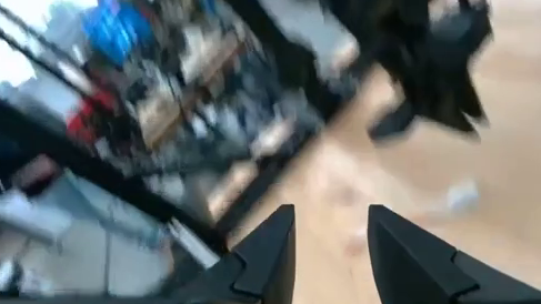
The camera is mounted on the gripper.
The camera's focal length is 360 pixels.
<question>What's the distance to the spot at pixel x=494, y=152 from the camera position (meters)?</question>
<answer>Approximately 0.397 meters.</answer>
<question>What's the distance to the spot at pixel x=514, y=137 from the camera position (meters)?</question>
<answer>Approximately 0.390 meters.</answer>
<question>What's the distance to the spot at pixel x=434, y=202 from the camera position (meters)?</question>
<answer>Approximately 0.418 meters.</answer>
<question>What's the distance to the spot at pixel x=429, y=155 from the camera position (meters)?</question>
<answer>Approximately 0.468 meters.</answer>
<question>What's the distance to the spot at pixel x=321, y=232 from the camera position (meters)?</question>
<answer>Approximately 0.533 meters.</answer>
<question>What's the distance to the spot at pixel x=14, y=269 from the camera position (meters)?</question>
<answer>Approximately 4.304 meters.</answer>
